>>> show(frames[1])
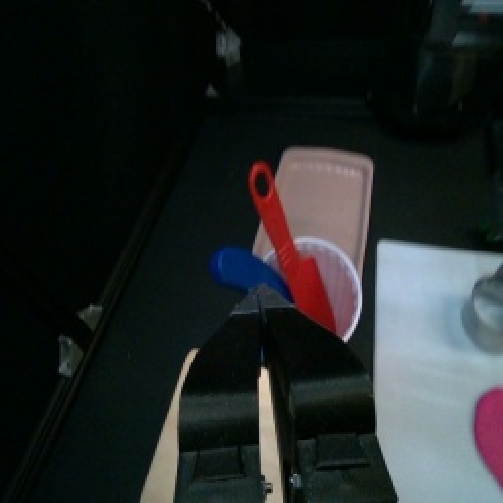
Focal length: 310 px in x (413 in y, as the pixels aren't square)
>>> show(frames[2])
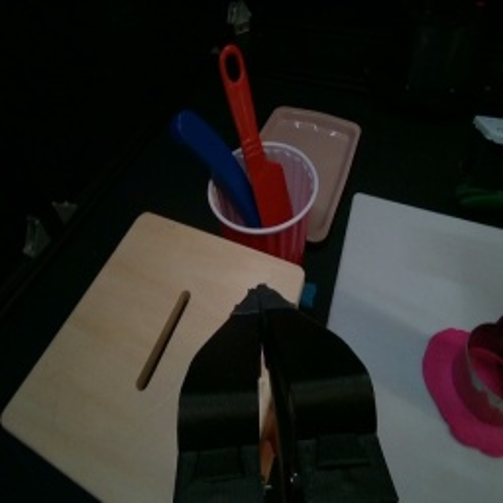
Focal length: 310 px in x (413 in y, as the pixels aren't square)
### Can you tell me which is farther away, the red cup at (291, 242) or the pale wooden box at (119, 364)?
red cup

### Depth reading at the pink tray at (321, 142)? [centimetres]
48.8

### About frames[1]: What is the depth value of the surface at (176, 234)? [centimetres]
49.3

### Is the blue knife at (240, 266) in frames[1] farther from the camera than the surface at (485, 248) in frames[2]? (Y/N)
N

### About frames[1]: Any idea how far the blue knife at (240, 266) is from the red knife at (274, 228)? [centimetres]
4.4

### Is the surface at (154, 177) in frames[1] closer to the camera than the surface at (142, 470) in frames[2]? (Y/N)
N

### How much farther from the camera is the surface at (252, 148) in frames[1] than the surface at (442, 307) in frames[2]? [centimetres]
24.6

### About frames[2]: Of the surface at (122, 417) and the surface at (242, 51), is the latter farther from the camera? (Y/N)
Y

